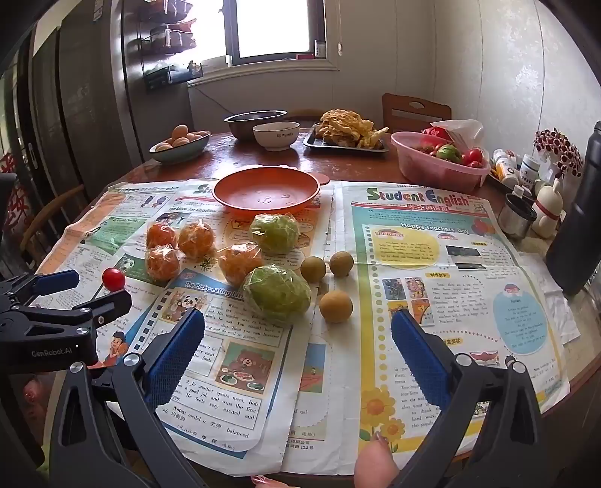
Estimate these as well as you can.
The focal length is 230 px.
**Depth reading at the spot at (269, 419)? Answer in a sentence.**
The camera is separated from the spot at (269, 419) by 12.2 cm.

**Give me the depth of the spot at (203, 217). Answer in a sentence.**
From where the picture was taken, the spot at (203, 217) is about 30.4 cm away.

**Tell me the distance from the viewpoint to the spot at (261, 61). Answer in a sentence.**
Judging by eye, the spot at (261, 61) is 104.6 cm from the camera.

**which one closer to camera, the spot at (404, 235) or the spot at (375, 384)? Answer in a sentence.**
Depth-wise, of the spot at (404, 235) and the spot at (375, 384), the nearer is the spot at (375, 384).

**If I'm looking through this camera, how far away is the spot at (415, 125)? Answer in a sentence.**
From the lens, the spot at (415, 125) is about 99.0 cm away.

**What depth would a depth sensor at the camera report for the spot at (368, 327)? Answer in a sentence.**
The range from the camera to the spot at (368, 327) is 17.6 cm.

